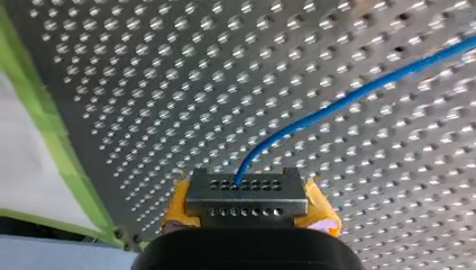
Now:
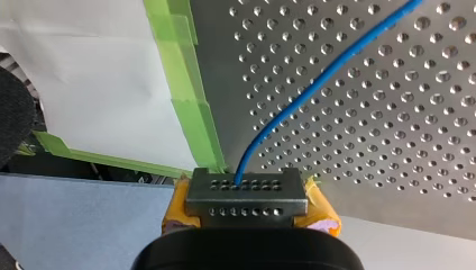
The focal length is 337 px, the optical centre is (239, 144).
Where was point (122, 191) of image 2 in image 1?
[31, 247]
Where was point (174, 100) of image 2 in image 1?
[62, 174]
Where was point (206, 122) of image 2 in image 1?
[90, 192]
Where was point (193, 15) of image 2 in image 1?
[60, 116]
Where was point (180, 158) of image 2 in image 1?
[78, 216]
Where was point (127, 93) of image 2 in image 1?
[25, 166]
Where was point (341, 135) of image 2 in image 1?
hidden
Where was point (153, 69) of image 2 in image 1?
[40, 149]
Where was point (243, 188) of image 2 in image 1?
on the gripper
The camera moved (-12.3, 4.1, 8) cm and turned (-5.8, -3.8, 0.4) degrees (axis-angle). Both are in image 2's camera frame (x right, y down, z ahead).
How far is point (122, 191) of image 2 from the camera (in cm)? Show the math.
Same point in image 1: (31, 247)
Lens distortion: small
Without the rotation = (31, 247) rotated by (5.8, 3.8, -0.4) degrees = (66, 209)
Parallax in x = 66 − 122 = -56 px
Pixels from centre = 66 − 239 = -173 px
Depth = (focal length × move right − pixels from centre × move ahead) ÷ parallax = (337 × (-12.3) − (-173) × 8) ÷ (-56) = (-4145.1 − (-1384)) ÷ (-56) = -2761.1 ÷ (-56) = 49.3 cm
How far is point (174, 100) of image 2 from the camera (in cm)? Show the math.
Same point in image 1: (62, 174)
Lens distortion: small
Without the rotation = (62, 174) rotated by (5.8, 3.8, -0.4) degrees = (90, 141)
Parallax in x = 90 − 174 = -84 px
Pixels from centre = 90 − 239 = -149 px
Depth = (focal length × move right − pixels from centre × move ahead) ÷ parallax = (337 × (-12.3) − (-149) × 8) ÷ (-84) = (-4145.1 − (-1192)) ÷ (-84) = -2953.1 ÷ (-84) = 35.2 cm
